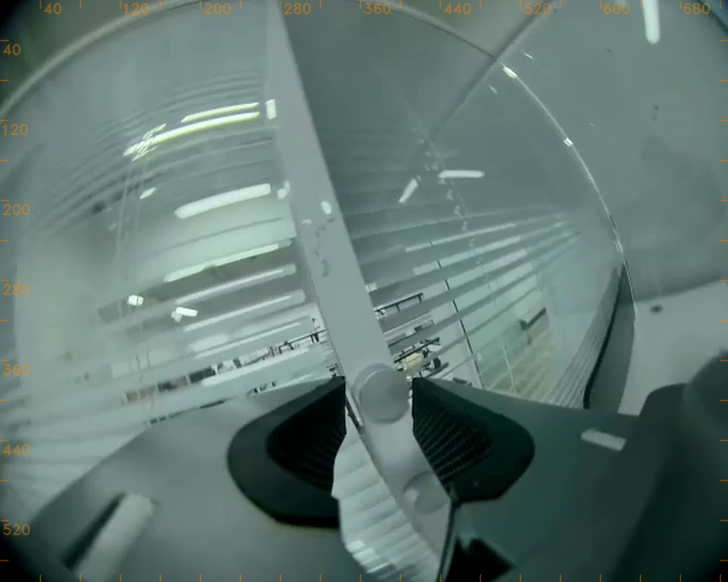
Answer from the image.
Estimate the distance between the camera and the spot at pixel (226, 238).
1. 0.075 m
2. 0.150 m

2.

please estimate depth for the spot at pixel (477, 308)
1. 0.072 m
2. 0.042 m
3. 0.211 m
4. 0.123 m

3.

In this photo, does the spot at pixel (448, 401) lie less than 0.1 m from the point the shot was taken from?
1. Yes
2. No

1.

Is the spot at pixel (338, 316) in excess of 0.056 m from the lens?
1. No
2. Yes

2.

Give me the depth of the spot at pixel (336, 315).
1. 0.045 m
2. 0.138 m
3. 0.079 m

2.

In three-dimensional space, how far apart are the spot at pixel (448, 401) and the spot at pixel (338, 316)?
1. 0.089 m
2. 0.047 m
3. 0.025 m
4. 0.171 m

1.

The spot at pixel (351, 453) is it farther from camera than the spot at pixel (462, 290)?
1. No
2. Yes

1.

